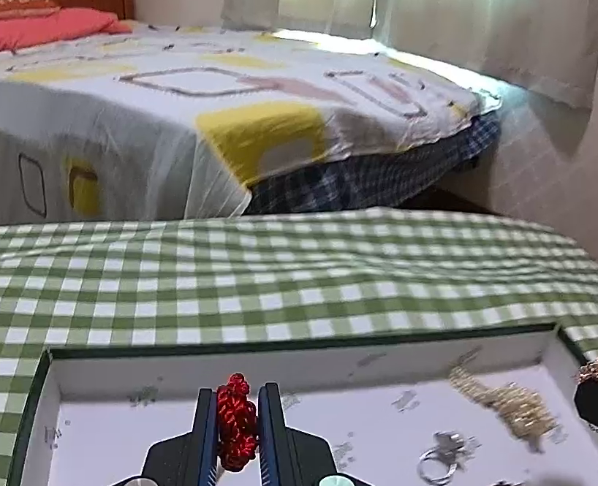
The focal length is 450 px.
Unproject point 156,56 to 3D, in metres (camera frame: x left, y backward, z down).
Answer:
(0.321, -0.956, -0.448)

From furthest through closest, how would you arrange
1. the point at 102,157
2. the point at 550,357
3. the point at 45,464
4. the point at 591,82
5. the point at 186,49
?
the point at 591,82 > the point at 186,49 > the point at 102,157 > the point at 550,357 > the point at 45,464

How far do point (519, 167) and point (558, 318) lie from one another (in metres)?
1.44

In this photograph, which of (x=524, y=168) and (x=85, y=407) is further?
(x=524, y=168)

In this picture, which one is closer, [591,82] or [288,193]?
[288,193]

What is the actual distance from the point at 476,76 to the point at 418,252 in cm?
139.8

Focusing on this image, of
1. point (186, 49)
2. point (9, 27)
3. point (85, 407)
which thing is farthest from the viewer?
point (9, 27)

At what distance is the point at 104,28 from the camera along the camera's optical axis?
71.21 inches

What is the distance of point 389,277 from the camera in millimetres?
342

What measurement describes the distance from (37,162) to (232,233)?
17.71 inches

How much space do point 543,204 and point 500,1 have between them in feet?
2.55

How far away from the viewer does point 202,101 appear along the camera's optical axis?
54.8cm

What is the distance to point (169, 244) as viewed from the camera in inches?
14.70

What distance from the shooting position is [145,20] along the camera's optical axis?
2.38m

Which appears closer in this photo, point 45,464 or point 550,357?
point 45,464

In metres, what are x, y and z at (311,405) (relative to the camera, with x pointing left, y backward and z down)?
(-0.008, -0.235, 0.088)

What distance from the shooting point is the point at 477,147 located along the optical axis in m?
1.39

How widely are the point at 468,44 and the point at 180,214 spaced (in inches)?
55.12

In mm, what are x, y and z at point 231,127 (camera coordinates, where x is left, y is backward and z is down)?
(72, -485, -129)

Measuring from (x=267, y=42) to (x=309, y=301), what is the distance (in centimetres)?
145.3

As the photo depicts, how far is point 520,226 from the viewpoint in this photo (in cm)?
54.9

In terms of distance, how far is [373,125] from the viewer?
0.77 m

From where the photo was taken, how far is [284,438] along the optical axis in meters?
0.09
